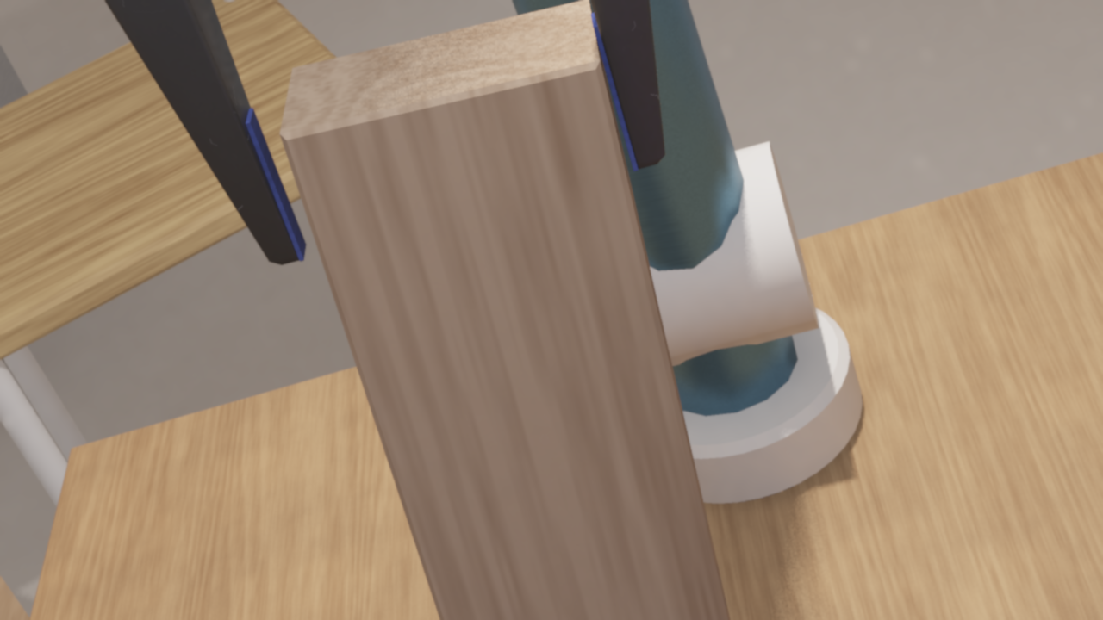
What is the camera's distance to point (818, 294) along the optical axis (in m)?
0.90

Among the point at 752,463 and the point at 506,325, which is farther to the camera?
the point at 752,463

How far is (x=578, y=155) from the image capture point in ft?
1.05

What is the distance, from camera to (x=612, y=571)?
14.34 inches

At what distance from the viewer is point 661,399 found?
345 mm

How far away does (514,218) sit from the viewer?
0.33 m

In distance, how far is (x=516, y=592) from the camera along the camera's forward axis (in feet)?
1.20

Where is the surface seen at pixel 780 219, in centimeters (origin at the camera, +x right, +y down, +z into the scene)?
(9.1, -3.6, 74.0)

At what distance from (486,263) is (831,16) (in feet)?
7.14

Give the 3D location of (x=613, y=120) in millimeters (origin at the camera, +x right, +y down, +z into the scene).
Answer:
(11, -33, 320)

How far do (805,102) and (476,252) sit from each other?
2.01 meters

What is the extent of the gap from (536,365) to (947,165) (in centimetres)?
182.6

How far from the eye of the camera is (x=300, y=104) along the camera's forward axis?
12.80 inches

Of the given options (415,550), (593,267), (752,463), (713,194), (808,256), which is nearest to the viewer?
(593,267)

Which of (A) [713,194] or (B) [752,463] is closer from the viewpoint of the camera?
(A) [713,194]

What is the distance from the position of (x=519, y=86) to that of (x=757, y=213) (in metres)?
0.44

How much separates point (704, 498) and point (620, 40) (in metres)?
0.50

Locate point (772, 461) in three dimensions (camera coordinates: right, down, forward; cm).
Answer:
(9.3, 6.4, 78.4)

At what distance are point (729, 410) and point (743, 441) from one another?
19 mm

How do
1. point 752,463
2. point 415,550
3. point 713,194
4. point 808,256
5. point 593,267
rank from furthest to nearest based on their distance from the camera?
point 808,256, point 415,550, point 752,463, point 713,194, point 593,267

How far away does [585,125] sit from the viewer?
1.039ft

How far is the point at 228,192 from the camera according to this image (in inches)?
13.06

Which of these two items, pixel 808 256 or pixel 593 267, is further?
pixel 808 256
